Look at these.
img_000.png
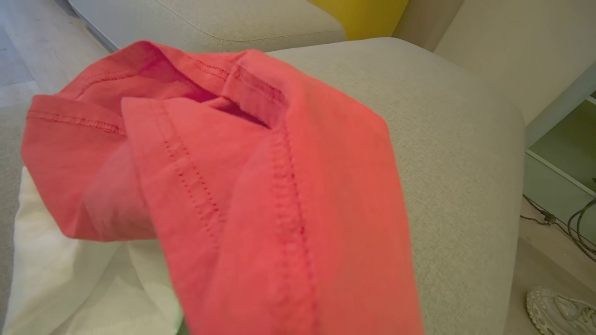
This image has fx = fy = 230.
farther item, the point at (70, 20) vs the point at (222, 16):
The point at (70, 20)
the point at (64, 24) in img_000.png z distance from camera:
43.6 inches
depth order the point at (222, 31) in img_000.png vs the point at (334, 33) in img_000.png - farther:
The point at (334, 33) in img_000.png
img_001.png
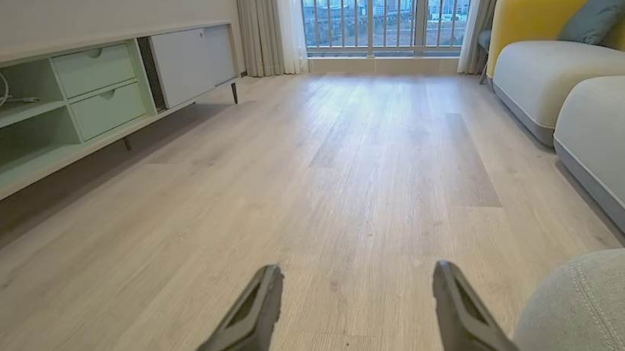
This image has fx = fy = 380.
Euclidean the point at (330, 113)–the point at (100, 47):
50.3 inches
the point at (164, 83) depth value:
76.5 inches
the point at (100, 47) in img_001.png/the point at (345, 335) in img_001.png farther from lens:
The point at (100, 47) in img_001.png
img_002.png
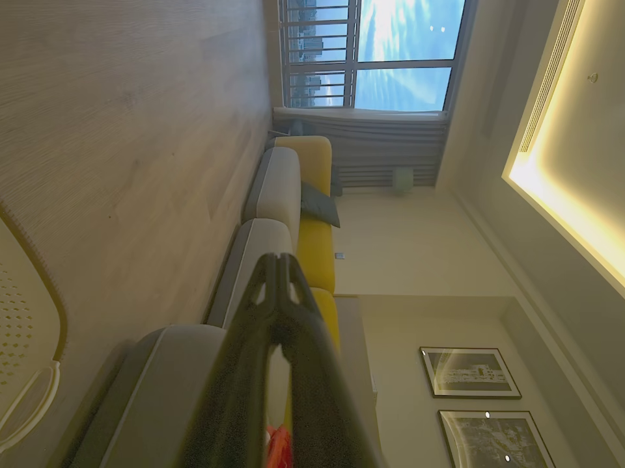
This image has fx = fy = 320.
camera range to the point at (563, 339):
101.0 inches
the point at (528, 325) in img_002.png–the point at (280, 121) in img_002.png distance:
126.7 inches
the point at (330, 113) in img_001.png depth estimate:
97.1 inches
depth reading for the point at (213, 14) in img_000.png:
21.9 inches
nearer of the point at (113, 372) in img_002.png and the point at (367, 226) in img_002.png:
The point at (113, 372) in img_002.png
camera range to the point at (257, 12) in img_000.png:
24.1 inches
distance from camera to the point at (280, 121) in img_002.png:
150.3 inches
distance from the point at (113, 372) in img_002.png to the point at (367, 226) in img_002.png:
123.7 inches
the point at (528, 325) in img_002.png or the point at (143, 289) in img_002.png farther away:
The point at (528, 325) in img_002.png
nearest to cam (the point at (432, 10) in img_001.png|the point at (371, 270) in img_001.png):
The point at (371, 270) in img_001.png
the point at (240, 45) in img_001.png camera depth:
146.8 inches
